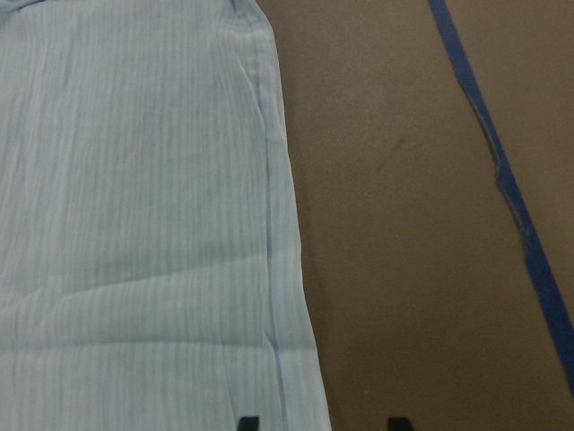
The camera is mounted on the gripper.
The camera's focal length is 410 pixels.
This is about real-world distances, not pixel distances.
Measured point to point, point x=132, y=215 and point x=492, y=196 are 7.3 inches apart.
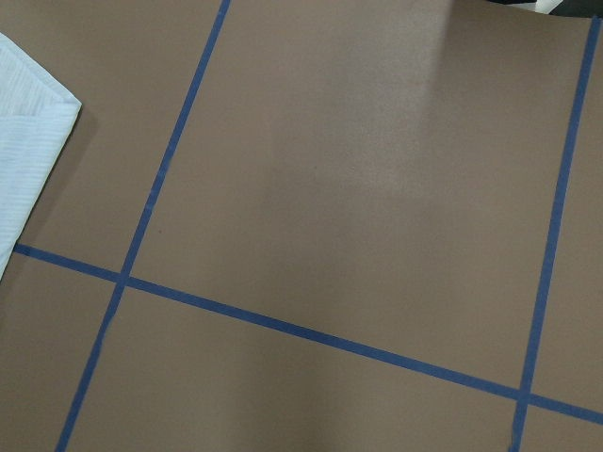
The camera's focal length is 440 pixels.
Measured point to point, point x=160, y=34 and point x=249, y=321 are 13.4 inches apart.
